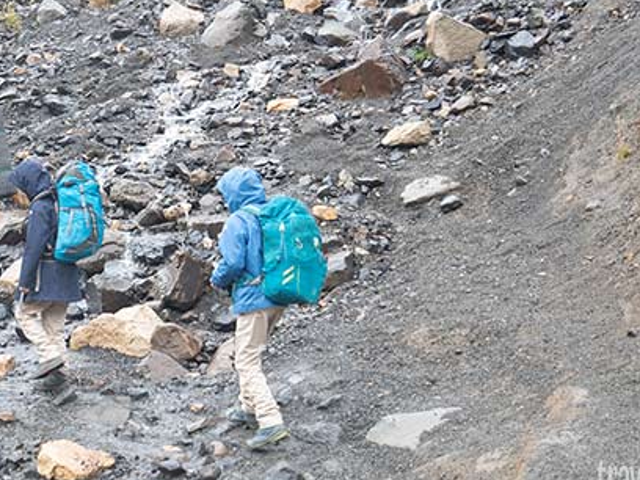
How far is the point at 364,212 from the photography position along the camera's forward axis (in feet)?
30.3

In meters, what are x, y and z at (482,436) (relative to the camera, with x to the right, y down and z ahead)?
(0.83, 1.02, 5.82)

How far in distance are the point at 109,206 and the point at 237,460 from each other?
443cm

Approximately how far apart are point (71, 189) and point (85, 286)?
6.92 feet

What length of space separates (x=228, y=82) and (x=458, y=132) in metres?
3.26

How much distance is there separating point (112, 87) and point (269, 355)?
6059mm

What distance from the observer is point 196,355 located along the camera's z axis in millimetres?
7495

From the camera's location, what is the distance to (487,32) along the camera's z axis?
456 inches

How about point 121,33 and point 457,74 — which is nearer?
point 457,74

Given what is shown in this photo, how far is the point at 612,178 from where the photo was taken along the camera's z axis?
8134 mm

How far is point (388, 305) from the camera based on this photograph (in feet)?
25.5

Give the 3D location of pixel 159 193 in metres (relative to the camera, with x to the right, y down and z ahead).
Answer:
(-1.48, -0.42, 9.97)

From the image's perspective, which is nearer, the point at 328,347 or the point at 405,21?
the point at 328,347

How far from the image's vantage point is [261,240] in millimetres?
5951

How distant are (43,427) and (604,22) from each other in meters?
7.04

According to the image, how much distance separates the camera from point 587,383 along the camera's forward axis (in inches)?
234

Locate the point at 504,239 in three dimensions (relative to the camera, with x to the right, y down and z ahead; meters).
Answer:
(1.34, -0.01, 8.19)

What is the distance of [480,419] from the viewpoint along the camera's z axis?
6.05 m

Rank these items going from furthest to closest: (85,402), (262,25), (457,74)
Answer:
(262,25)
(457,74)
(85,402)

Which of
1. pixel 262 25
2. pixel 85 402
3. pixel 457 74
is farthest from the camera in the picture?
pixel 262 25

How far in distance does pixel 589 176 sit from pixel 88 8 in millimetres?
8657

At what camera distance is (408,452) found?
19.4ft

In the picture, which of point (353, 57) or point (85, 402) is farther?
point (353, 57)
